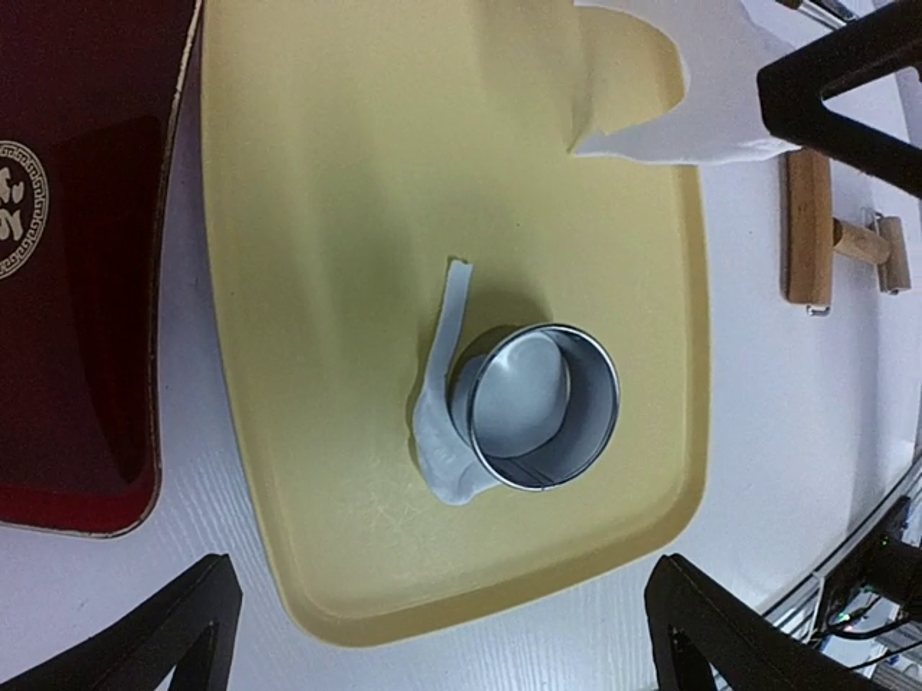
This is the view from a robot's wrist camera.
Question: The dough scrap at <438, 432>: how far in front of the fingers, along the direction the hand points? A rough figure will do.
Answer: I'd say 10 cm.

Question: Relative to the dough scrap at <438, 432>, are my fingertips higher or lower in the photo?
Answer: In the photo, the fingertips appear lower than the dough scrap at <438, 432>.

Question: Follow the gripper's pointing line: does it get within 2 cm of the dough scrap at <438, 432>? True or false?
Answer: False.

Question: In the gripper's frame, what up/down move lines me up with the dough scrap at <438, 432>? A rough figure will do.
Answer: Move the gripper 3 cm down.

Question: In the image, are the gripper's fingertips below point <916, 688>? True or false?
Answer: False.

